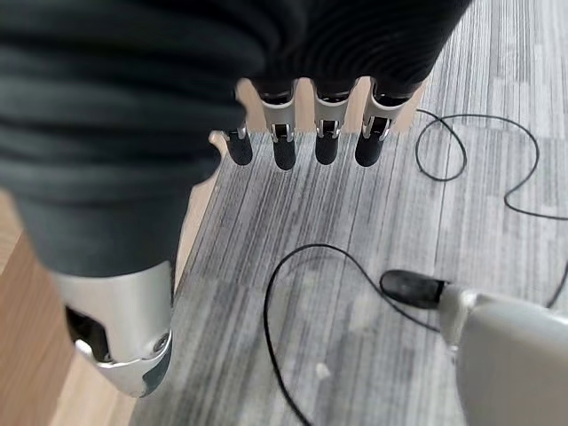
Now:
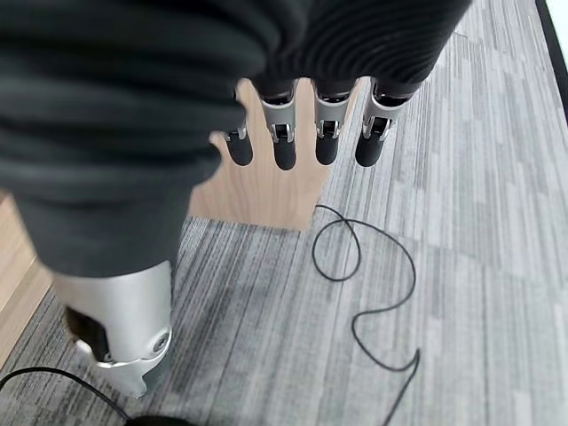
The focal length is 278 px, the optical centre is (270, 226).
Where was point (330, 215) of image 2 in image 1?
[427, 118]
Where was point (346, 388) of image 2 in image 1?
[457, 267]
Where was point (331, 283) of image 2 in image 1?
[434, 182]
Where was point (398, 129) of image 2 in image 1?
[491, 25]
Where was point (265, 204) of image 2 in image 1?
hidden
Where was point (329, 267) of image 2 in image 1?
[430, 168]
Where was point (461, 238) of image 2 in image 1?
out of view
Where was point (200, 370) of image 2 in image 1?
[323, 257]
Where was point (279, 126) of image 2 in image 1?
on the gripper
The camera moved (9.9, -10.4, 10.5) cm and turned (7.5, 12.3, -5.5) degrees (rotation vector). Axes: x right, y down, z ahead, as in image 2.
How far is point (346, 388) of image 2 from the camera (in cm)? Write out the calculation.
Same point in image 1: (457, 267)
Lens distortion: small
Corrected for the turn = (457, 267) rotated by (-7.5, -12.3, 5.5) degrees = (378, 312)
Parallax in y = 312 - 388 = -76 px
Pixels from centre = 312 - 226 = 86 px
Depth = (focal length * move down - pixels from centre * move ahead) / parallax = (278 * (-10.4) - 86 * 10.5) / (-76) = (-2891.2 - 903) / (-76) = -3794.2 / (-76) = 49.9 cm
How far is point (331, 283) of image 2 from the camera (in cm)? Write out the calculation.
Same point in image 1: (434, 182)
Lens distortion: small
Corrected for the turn = (434, 182) rotated by (-7.5, -12.3, 5.5) degrees = (362, 233)
Parallax in y = 233 - 283 = -50 px
Pixels from centre = 233 - 226 = 7 px
Depth = (focal length * move down - pixels from centre * move ahead) / parallax = (278 * (-10.4) - 7 * 10.5) / (-50) = (-2891.2 - 73.5) / (-50) = -2964.7 / (-50) = 59.3 cm
